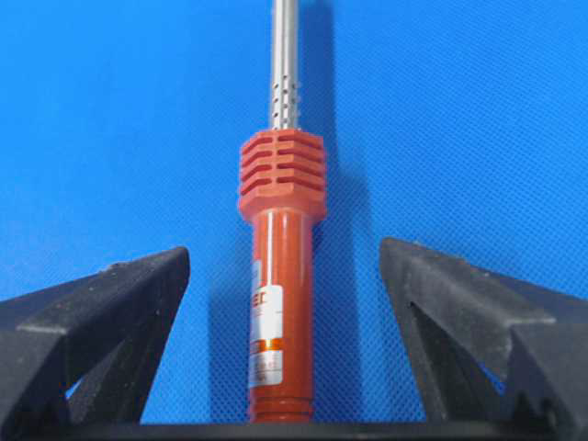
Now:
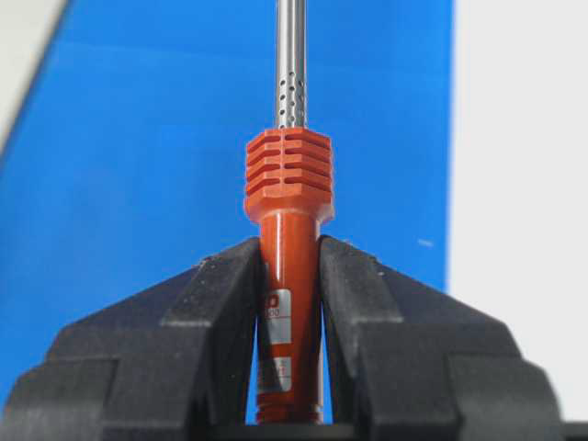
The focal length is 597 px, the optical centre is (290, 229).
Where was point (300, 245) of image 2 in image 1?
moved
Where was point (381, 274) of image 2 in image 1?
on the gripper
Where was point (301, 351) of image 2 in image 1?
moved
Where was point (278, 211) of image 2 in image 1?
moved
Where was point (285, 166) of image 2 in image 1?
moved
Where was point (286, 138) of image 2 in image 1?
moved
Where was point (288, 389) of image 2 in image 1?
moved
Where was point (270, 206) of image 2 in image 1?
moved
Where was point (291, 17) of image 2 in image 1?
moved
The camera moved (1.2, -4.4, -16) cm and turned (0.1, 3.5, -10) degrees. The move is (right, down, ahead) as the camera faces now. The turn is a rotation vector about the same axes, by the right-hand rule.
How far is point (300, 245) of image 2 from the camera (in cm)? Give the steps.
In image 1: it moved, so can't triangulate
Depth by eye ≈ 14.9 cm
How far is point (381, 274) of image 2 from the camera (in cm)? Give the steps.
In image 1: it moves with the camera, so can't triangulate
Depth by eye ≈ 11.4 cm
